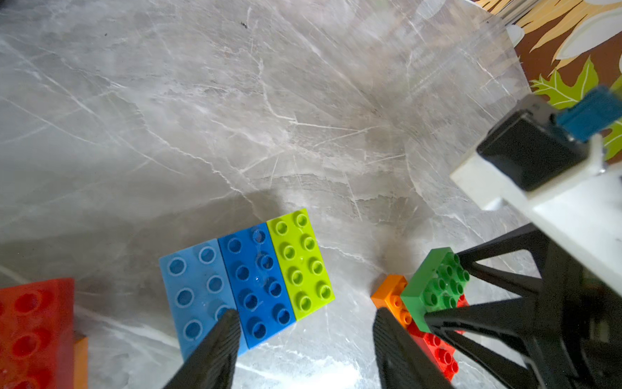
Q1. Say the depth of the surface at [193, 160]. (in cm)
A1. 18.5 cm

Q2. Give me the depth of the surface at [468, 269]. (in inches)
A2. 8.2 in

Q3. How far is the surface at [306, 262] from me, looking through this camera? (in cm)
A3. 16.5 cm

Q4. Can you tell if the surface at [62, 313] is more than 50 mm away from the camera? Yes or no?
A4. Yes

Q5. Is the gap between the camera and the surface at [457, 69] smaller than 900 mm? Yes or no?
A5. Yes

